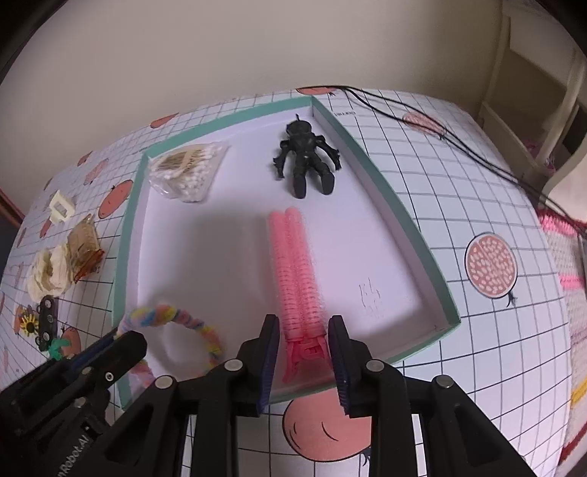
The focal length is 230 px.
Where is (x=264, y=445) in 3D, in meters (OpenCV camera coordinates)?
(-0.020, 0.129, 0.103)

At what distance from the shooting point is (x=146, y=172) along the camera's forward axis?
9.44 inches

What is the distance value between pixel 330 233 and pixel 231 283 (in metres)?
0.083

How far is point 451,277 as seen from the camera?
14.7cm

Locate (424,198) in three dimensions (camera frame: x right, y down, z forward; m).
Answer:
(0.119, -0.040, 0.189)

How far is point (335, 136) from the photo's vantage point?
226mm

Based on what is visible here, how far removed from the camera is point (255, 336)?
0.142 metres

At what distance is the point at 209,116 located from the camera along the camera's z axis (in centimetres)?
32.5

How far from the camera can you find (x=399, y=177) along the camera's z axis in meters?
0.205

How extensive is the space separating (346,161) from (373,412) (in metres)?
0.209

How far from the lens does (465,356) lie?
11.5 cm

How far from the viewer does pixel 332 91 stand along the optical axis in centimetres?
32.0

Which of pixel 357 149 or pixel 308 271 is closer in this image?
pixel 308 271

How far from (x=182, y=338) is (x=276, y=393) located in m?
0.080

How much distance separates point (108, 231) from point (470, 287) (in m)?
0.379

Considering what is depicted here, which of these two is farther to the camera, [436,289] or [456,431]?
[436,289]

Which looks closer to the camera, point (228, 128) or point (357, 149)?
point (357, 149)

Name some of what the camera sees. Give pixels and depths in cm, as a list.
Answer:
- hair roller clip (297, 266): 13.6 cm
- shallow box (404, 220): 15.0 cm
